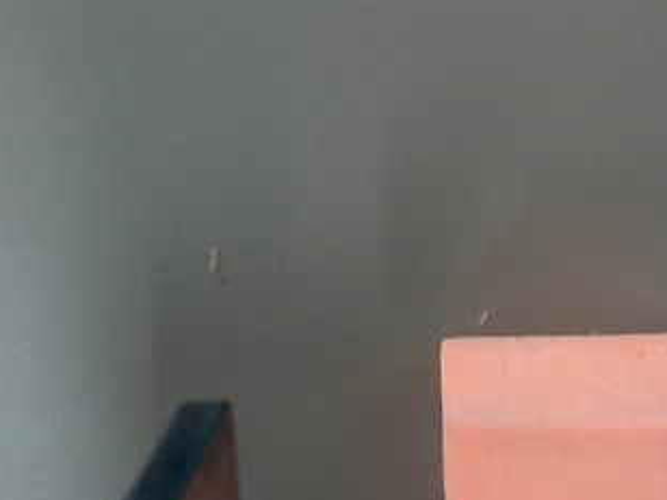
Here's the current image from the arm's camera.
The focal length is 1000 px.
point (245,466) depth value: 22 centimeters
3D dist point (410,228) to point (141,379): 7 centimeters
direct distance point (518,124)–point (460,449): 8 centimeters
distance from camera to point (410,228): 21 centimeters
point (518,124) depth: 21 centimeters
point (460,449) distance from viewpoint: 15 centimeters
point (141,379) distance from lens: 22 centimeters
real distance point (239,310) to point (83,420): 4 centimeters
